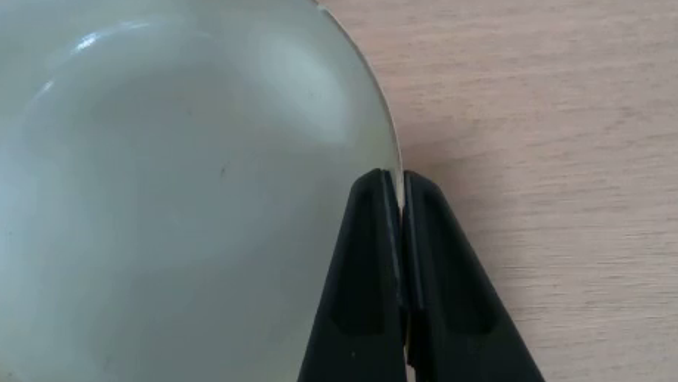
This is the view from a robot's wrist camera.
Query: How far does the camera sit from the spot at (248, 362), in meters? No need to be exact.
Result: 0.15 meters
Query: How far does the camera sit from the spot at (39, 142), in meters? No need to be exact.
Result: 0.17 meters
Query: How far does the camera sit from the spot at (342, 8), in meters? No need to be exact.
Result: 0.18 meters
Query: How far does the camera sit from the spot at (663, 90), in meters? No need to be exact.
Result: 0.16 meters
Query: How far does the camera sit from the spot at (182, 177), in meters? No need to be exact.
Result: 0.16 meters
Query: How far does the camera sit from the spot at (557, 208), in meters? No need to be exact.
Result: 0.16 meters
